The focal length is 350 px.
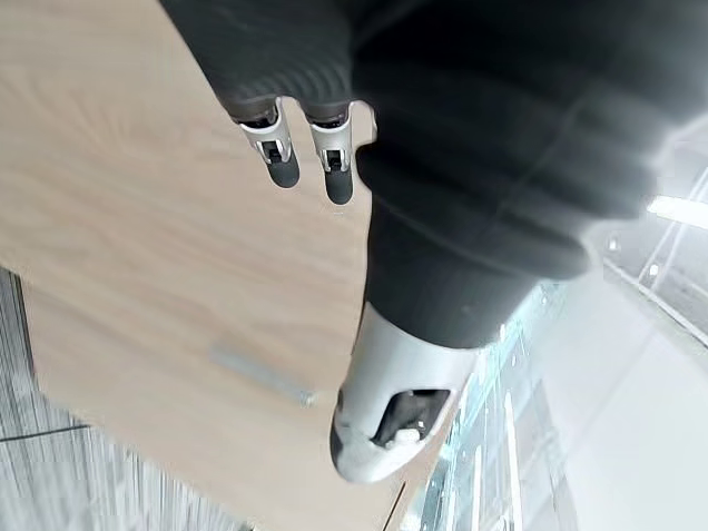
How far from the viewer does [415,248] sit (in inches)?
2.87

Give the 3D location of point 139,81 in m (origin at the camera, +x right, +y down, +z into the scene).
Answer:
(-0.251, -0.215, 0.432)

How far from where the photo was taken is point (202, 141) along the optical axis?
1.423 feet

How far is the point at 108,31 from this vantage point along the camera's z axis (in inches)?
16.75

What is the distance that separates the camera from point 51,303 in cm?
64.9

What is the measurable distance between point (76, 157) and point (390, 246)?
1.986 ft

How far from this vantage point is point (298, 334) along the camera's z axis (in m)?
0.472

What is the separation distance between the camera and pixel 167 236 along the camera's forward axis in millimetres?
499

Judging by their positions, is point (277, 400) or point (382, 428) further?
point (277, 400)

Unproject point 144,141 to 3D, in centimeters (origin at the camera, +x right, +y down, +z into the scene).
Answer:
(-26.6, -15.6, 46.3)

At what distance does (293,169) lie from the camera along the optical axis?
8.54 inches

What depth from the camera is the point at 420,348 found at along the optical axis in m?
0.079

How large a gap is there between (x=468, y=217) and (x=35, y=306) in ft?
2.881

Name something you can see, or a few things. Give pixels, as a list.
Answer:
- door [131,222]

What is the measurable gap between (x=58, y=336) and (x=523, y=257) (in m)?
0.872

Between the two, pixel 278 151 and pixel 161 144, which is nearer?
pixel 278 151

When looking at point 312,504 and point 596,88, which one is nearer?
point 596,88

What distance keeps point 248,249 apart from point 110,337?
14.30 inches
